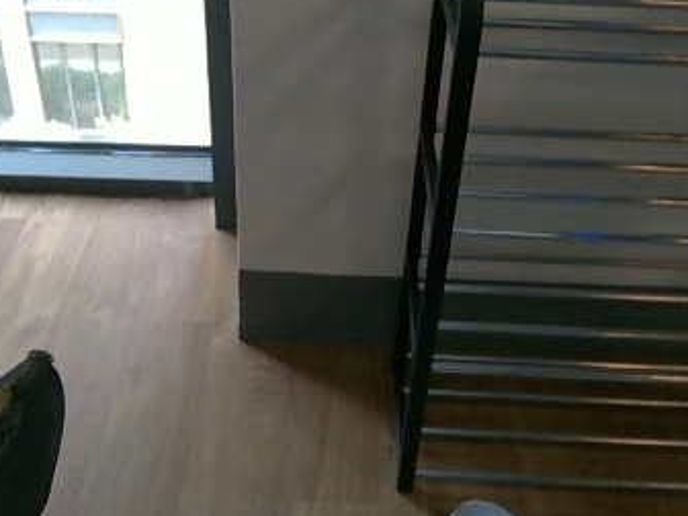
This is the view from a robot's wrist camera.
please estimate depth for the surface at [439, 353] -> around 0.950 metres
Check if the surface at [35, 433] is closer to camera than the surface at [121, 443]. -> yes
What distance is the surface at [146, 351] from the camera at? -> around 0.959 metres
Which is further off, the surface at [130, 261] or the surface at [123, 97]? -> the surface at [123, 97]
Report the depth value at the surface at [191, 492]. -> around 0.807 metres
